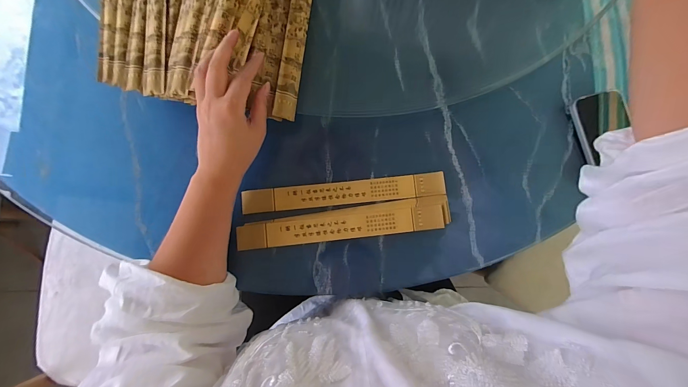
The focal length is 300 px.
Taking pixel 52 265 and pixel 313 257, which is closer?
pixel 313 257

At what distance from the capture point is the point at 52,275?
0.719 metres

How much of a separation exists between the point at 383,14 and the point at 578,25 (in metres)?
0.286

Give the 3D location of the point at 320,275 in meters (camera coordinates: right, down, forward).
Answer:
(-0.031, 0.108, 0.400)

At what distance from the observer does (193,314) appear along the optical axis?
0.321 meters

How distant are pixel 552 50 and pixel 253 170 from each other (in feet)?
1.500

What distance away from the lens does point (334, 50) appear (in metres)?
0.430

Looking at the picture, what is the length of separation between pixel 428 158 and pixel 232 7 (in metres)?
0.312

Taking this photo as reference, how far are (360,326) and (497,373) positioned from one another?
0.448 ft

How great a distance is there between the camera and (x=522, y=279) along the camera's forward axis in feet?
2.253

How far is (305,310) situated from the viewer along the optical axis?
0.546 metres

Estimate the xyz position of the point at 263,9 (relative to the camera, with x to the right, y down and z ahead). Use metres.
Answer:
(-0.101, -0.231, 0.378)

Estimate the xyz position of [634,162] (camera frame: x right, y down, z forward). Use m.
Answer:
(0.215, -0.023, 0.223)

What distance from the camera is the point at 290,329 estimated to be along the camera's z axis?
330mm

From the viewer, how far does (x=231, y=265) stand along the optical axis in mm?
386

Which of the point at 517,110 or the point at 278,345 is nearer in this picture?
the point at 278,345

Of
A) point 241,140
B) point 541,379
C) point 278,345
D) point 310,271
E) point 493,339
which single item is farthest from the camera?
point 310,271

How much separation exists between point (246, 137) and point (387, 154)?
189 millimetres

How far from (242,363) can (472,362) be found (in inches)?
8.16

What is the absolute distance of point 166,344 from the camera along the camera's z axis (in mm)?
296

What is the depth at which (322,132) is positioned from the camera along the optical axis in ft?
1.378

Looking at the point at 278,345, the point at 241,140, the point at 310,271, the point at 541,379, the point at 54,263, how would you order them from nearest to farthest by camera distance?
the point at 541,379 < the point at 278,345 < the point at 241,140 < the point at 310,271 < the point at 54,263

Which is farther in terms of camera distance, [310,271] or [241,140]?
[310,271]
